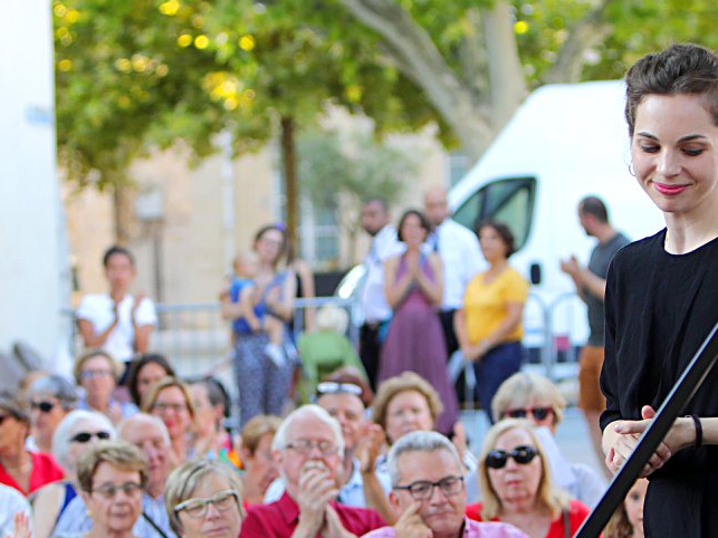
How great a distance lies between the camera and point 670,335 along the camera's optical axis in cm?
357

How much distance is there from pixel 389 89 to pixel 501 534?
71.3 feet

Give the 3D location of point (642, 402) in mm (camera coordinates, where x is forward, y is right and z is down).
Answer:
(3642, 494, 233)

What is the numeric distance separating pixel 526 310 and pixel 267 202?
2771 cm

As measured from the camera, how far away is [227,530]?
595 cm

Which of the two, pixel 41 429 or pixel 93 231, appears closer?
pixel 41 429

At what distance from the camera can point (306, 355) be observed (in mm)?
13447

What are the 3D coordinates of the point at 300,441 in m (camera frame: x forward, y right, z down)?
(6.90, -0.19, 0.57)

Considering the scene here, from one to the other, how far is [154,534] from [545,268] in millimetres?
11048

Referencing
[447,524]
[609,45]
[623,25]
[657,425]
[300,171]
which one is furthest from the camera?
[300,171]

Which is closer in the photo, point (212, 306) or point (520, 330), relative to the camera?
point (520, 330)

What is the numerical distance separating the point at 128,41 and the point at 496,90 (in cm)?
670

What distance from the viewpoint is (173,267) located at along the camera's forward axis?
1724 inches

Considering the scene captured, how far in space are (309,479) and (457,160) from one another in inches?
1488

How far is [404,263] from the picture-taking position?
1319 centimetres

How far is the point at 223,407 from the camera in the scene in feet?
33.8

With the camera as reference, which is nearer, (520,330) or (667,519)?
(667,519)

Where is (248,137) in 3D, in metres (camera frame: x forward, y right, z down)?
(29.29, -1.56, -1.85)

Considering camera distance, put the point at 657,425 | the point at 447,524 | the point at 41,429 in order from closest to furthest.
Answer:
the point at 657,425 < the point at 447,524 < the point at 41,429

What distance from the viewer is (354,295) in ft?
53.5

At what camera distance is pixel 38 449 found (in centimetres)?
955

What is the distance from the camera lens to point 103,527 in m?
6.51

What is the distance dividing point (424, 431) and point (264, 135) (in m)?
22.7
